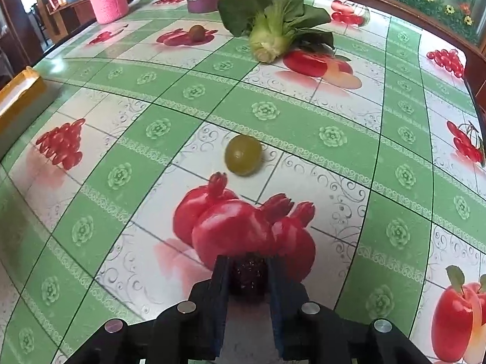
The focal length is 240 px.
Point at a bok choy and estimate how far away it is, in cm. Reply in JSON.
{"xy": [270, 29], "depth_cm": 19.7}
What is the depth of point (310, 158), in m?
0.162
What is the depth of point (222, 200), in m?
0.147
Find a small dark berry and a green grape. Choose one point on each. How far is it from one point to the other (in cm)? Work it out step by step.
Small dark berry: pixel (248, 276), depth ≈ 11.6 cm
Green grape: pixel (243, 154), depth ≈ 14.2 cm
Offset in the image plane ≈ 6.6 cm
Depth offset = 14.2 − 11.6 = 2.6 cm
Distance = √(offset in the image plane² + depth offset²) = √(6.6² + 2.6²) = 7.1 cm
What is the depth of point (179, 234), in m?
0.137
